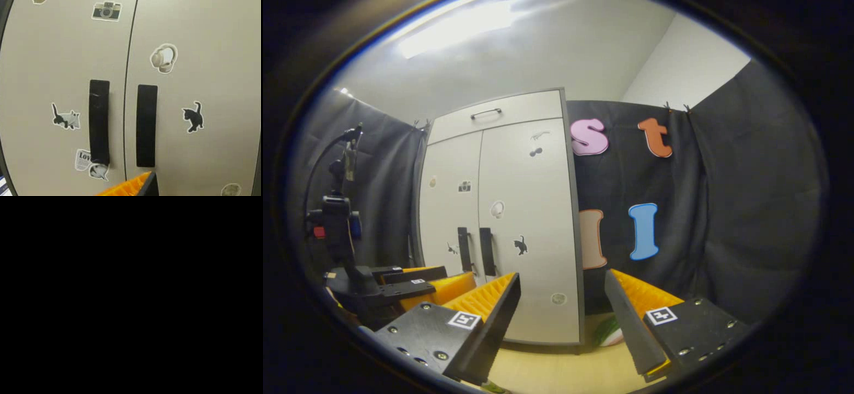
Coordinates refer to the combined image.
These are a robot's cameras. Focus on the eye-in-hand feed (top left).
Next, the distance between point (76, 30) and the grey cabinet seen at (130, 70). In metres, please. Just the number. 0.127
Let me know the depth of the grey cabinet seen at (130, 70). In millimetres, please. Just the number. 362
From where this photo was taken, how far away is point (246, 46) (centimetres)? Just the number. 34.9
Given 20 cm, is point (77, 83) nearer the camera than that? Nope
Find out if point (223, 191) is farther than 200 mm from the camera Yep
